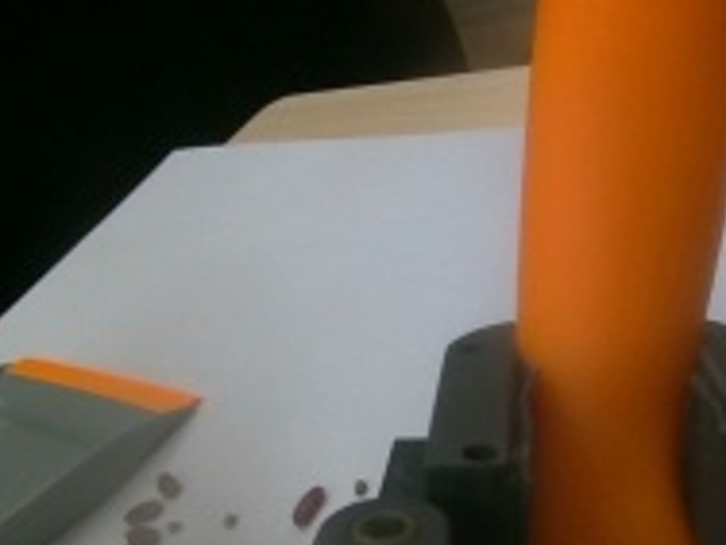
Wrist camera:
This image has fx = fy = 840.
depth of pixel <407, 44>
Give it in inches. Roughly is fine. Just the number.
53
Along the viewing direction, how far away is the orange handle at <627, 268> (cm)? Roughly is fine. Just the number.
8
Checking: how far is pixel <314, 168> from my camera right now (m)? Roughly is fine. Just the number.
0.54
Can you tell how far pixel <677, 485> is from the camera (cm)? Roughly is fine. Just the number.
8
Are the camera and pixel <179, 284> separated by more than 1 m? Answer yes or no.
No
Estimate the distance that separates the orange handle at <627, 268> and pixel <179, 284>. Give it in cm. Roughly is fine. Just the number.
45
